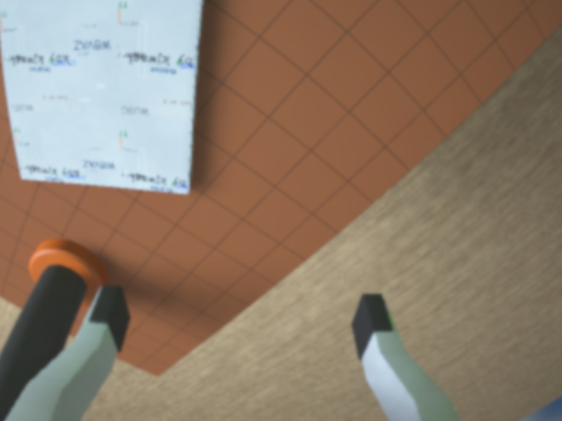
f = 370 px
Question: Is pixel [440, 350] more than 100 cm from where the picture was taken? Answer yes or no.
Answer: Yes.

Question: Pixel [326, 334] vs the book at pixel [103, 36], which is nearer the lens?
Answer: The book at pixel [103, 36].

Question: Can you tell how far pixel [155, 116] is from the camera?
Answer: 26 cm.

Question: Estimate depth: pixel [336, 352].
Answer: 192 cm.

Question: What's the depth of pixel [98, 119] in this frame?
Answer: 26 cm.

